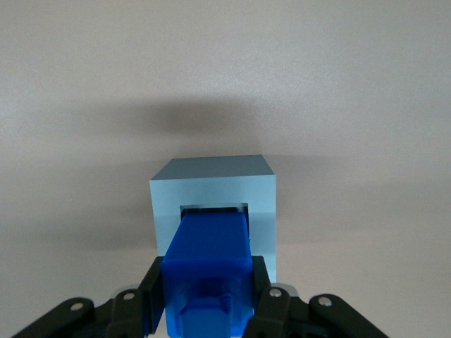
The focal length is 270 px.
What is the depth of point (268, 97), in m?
0.260
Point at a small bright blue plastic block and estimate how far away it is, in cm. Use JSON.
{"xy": [207, 262], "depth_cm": 13.0}
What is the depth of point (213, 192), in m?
0.196
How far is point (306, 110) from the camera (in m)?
0.263
